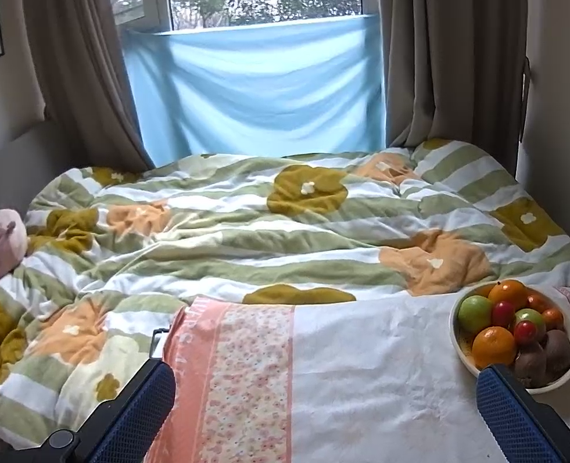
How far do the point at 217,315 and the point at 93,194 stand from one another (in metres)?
1.02

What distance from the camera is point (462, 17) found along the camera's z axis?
103.3 centimetres

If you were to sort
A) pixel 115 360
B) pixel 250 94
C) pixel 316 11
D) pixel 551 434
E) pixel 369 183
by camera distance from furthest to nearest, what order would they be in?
pixel 250 94, pixel 316 11, pixel 369 183, pixel 115 360, pixel 551 434

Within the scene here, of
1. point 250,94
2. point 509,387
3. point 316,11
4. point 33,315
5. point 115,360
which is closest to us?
point 509,387

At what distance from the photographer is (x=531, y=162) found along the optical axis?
1236 mm

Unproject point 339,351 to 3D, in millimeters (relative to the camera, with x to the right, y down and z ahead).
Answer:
(70, 158, 448)

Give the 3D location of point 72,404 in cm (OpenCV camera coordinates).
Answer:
(-48.1, 36.0, 61.4)

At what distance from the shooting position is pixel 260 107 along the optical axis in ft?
5.12

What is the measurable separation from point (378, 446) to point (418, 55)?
1.24 m

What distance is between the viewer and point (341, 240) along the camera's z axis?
94.2 centimetres

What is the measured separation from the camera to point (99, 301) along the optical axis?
2.903 feet

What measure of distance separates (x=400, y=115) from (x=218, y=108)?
0.81m

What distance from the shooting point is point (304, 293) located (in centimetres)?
80.5

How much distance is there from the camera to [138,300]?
877mm

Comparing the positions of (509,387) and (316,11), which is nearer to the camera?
(509,387)

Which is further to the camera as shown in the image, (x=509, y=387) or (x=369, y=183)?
(x=369, y=183)

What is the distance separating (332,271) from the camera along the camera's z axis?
33.12 inches

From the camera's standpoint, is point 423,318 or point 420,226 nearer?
point 423,318

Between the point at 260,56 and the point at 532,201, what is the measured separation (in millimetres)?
1231

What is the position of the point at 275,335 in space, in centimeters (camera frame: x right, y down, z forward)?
(-1.5, 14.4, 48.5)

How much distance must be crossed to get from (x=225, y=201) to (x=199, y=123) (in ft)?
2.09

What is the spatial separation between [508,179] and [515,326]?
2.855 ft

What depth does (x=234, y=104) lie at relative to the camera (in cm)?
155.8
